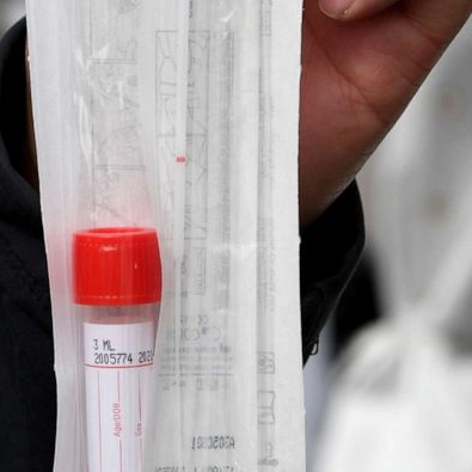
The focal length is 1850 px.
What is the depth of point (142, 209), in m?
0.43
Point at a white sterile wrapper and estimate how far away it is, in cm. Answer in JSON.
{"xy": [166, 228], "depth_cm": 43.0}
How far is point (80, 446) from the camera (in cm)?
42.8
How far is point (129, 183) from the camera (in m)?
0.43
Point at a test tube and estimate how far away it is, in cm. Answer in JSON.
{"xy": [116, 405], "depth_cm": 42.1}
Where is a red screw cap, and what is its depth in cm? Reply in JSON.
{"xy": [116, 267], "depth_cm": 41.8}
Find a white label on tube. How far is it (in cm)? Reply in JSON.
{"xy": [117, 423], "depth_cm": 42.1}
